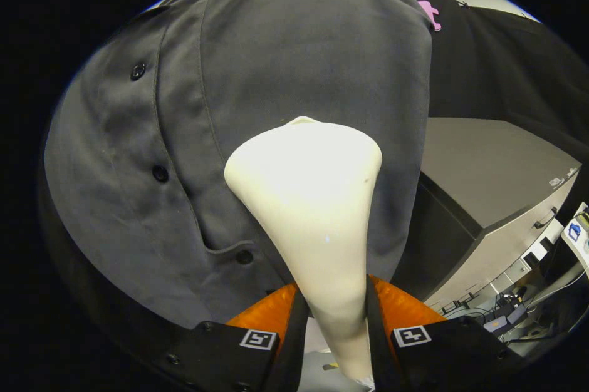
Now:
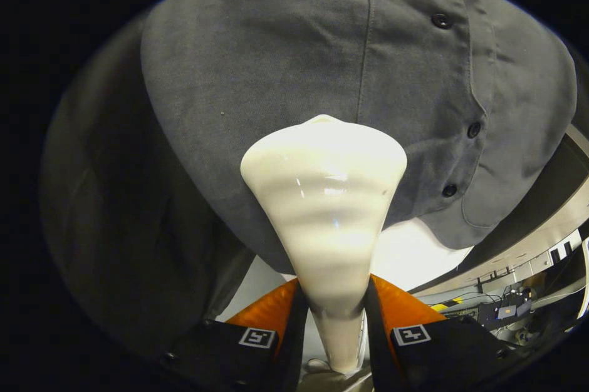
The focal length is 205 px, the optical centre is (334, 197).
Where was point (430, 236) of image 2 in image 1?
hidden
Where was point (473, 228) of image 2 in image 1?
hidden
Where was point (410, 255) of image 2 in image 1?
hidden
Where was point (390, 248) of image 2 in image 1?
hidden
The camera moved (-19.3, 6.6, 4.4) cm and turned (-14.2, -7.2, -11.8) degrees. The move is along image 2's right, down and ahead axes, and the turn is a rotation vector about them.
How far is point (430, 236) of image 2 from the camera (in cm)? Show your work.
Match in image 1: hidden, so can't triangulate
Estimated depth ≈ 26.1 cm
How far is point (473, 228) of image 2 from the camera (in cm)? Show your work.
Match in image 1: hidden, so can't triangulate
Estimated depth ≈ 23.5 cm
